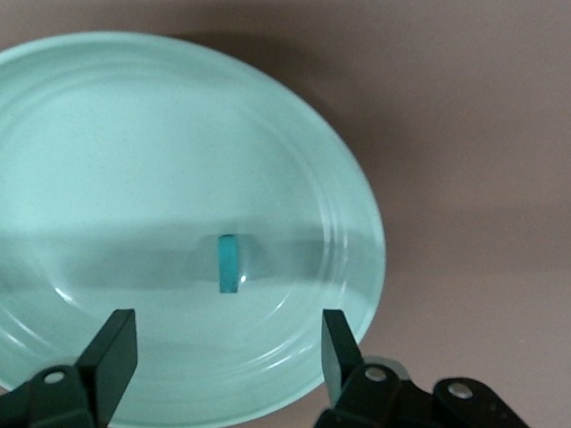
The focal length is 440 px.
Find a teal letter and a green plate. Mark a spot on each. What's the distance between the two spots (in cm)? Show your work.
Teal letter: pixel (231, 262), depth ~ 19.2 cm
Green plate: pixel (62, 170), depth ~ 18.3 cm
Offset in the image plane ~ 8.1 cm
Depth offset = 19.2 - 18.3 = 0.9 cm
Total distance = sqrt(offset in the image plane**2 + depth offset**2) = sqrt(8.1**2 + 0.9**2) = 8.1 cm
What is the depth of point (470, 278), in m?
0.212
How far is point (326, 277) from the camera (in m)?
0.198
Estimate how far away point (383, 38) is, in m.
0.165
